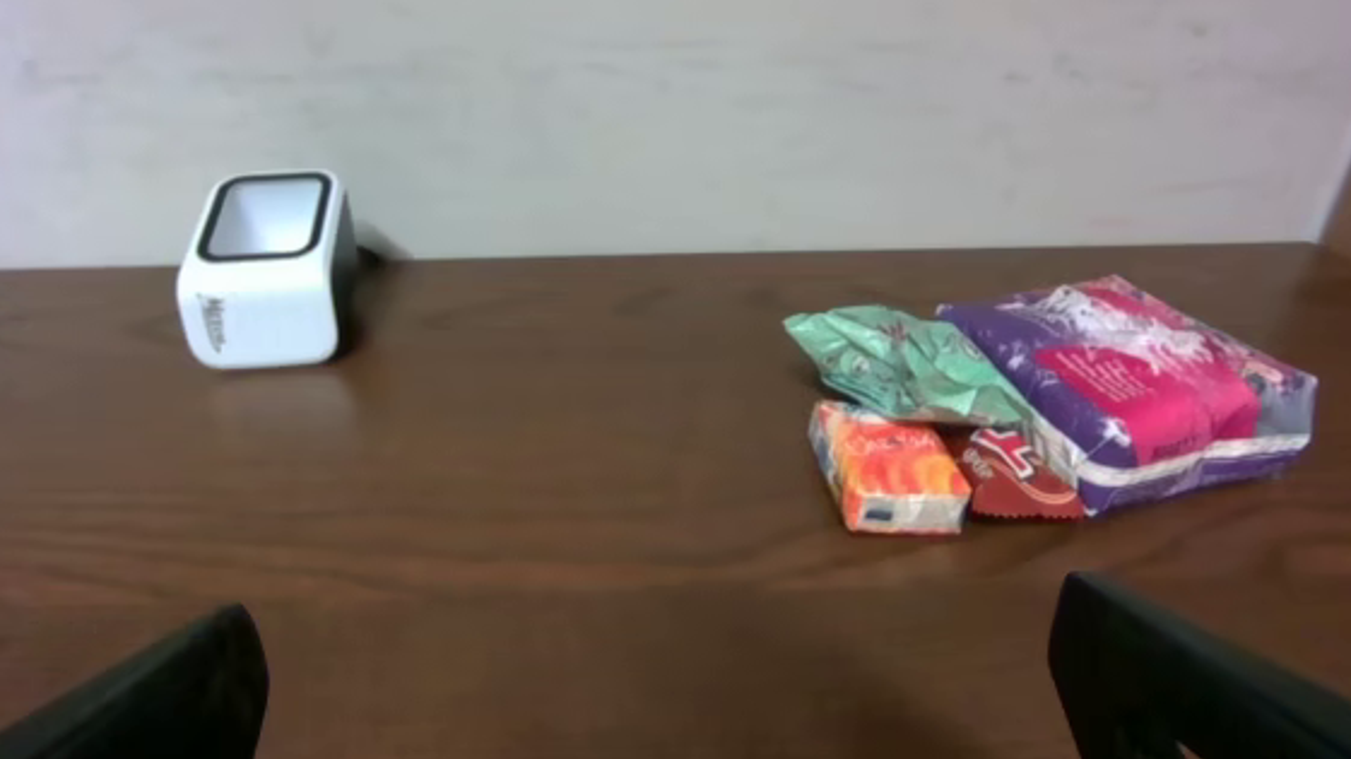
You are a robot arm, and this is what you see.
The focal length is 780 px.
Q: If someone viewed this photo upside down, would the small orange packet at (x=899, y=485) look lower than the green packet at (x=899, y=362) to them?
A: no
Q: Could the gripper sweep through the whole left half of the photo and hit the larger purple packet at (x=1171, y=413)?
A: no
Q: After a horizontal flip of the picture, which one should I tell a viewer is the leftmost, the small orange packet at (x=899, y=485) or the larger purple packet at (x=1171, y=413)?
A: the larger purple packet
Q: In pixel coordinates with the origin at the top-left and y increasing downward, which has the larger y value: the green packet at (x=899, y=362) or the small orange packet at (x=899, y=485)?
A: the small orange packet
